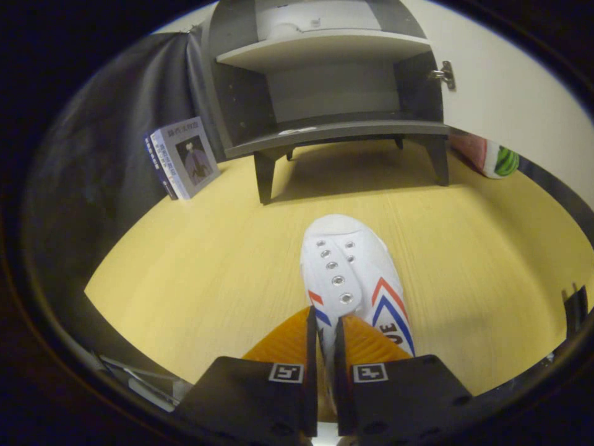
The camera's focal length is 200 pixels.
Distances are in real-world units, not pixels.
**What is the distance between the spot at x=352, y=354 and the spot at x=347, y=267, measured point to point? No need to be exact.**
8 centimetres

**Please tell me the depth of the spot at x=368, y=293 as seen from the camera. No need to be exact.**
14 centimetres

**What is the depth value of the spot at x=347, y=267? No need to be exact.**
16 centimetres

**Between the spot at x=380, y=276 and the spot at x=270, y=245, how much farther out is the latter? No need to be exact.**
12 centimetres

